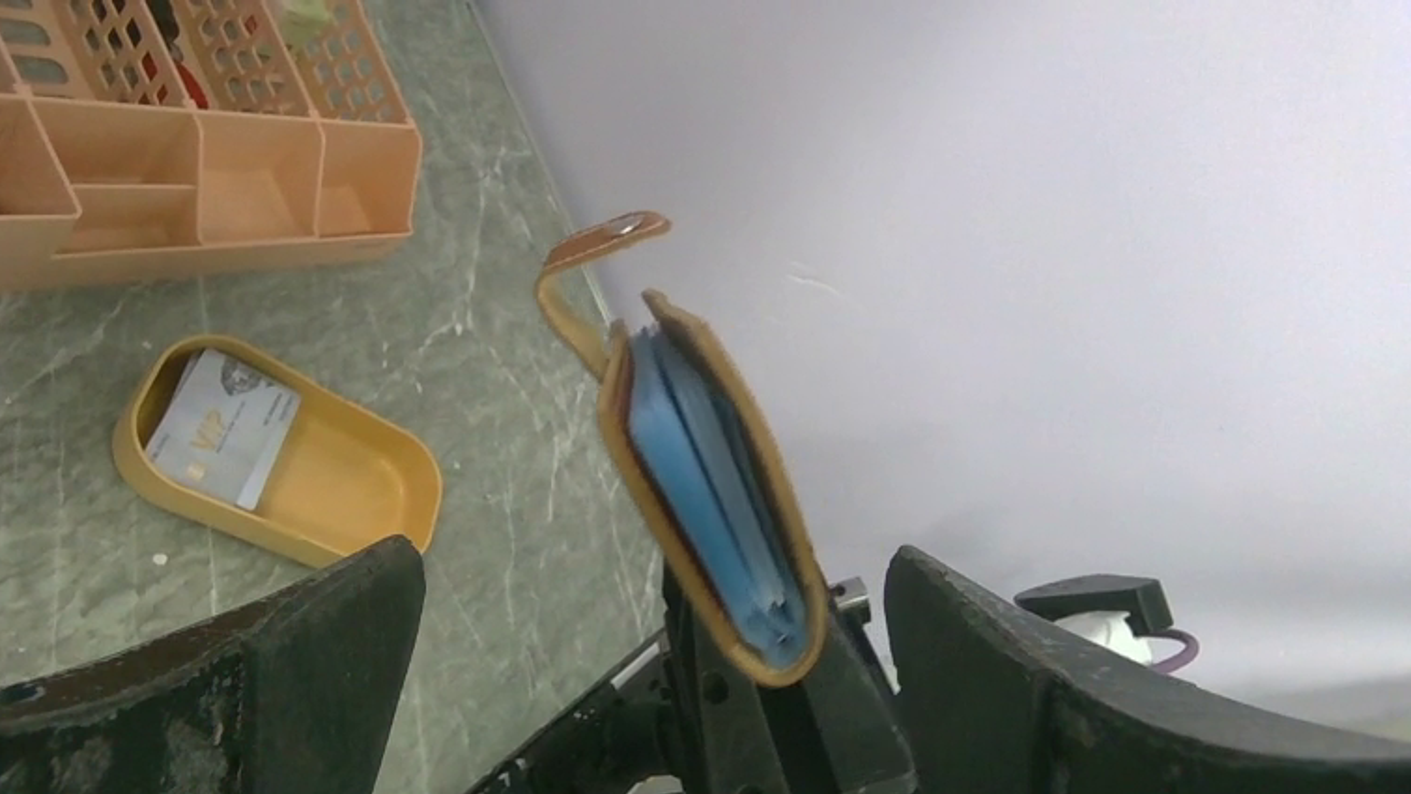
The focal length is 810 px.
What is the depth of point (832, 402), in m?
0.81
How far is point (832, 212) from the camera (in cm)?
75.1
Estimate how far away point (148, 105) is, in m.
0.43
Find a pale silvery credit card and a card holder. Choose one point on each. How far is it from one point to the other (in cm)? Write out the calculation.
Pale silvery credit card: pixel (221, 434), depth ~ 46.7 cm
Card holder: pixel (770, 654), depth ~ 17.5 cm
Difference across the image ~ 29.4 cm
Depth difference = 46.7 - 17.5 = 29.2 cm
Total distance = sqrt(difference across the image**2 + depth difference**2) = sqrt(29.4**2 + 29.2**2) = 41.4 cm
